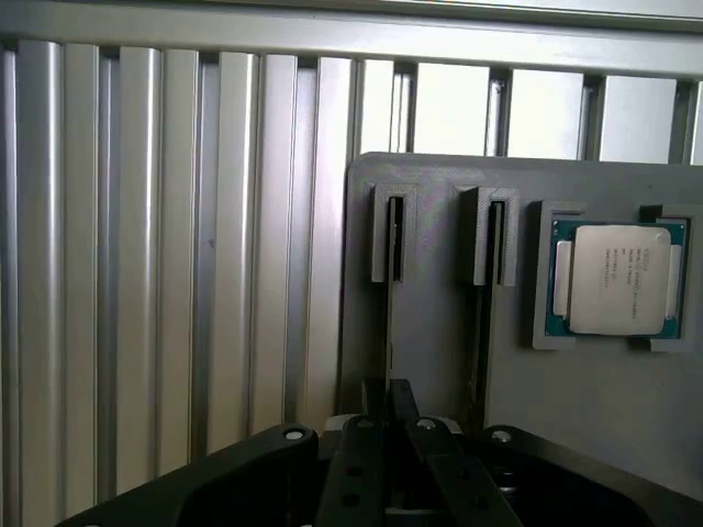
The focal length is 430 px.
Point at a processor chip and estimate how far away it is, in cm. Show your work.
Location: (621, 260)
Endpoints: (615, 334), (623, 225)
Apparent span = √((623 − 615)² + (334 − 225)²) = 109 px
True span ≈ 4.2 cm
Depth = focal length × true span / apparent span = 430 × 4.2 / 109 = 16.6 cm
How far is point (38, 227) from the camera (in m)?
0.178
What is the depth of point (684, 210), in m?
0.165
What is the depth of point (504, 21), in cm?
17.9
